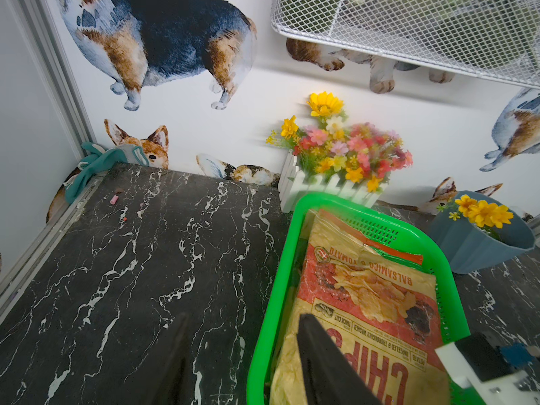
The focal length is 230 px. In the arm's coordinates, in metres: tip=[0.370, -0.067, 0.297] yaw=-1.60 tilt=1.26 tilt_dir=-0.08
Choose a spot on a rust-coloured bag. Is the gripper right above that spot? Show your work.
Rust-coloured bag: at (370, 298)
Spot straight below the gripper: (211, 403)
Error right in the image ≈ 0.211 m
Error up in the image ≈ 0.102 m
Image right, in the arm's axes = (cos(yaw), sin(yaw)) = (cos(-1.60), sin(-1.60)) = (-0.029, -1.000)
Image up, in the arm's axes = (-sin(yaw), cos(yaw)) = (1.000, -0.029)
Move = error right · image right + error up · image up = 0.211 · (-0.029, -1.000) + 0.102 · (1.000, -0.029) = (0.096, -0.214) m
New position = tip + move = (0.370, -0.067) + (0.096, -0.214) = (0.466, -0.281) m
Distance to move = √(0.096² + (-0.214)²) = 0.235 m
Lined up (within 0.02 m)? 0.235 ≥ 0.02, so no
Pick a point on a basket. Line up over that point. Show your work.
Basket: at (381, 228)
Spot straight below the gripper: (211, 403)
Error right in the image ≈ 0.294 m
Error up in the image ≈ 0.237 m
Image right, in the arm's axes = (cos(yaw), sin(yaw)) = (cos(-1.60), sin(-1.60)) = (-0.029, -1.000)
Image up, in the arm's axes = (-sin(yaw), cos(yaw)) = (1.000, -0.029)
Move = error right · image right + error up · image up = 0.294 · (-0.029, -1.000) + 0.237 · (1.000, -0.029) = (0.228, -0.301) m
New position = tip + move = (0.370, -0.067) + (0.228, -0.301) = (0.598, -0.368) m
Distance to move = √(0.228² + (-0.301)²) = 0.378 m
Lined up before moving (within 0.02 m)? 0.378 ≥ 0.02, so no
